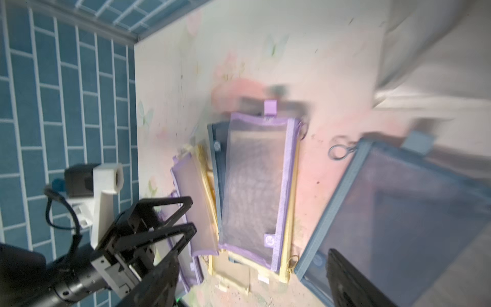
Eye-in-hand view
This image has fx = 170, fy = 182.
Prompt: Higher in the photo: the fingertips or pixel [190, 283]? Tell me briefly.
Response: In the photo, the fingertips appear higher than pixel [190, 283].

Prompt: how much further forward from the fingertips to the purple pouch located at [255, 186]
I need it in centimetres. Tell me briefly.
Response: Around 17.8 centimetres forward.

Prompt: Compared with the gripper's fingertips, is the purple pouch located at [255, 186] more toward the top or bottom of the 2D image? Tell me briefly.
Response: The purple pouch located at [255, 186] is closer to the top edge than the gripper's fingertips.

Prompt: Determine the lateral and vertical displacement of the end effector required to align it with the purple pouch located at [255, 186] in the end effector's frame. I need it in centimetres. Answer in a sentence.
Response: It's 1.2 centimetres to the right and 8.3 centimetres down in the gripper's frame.

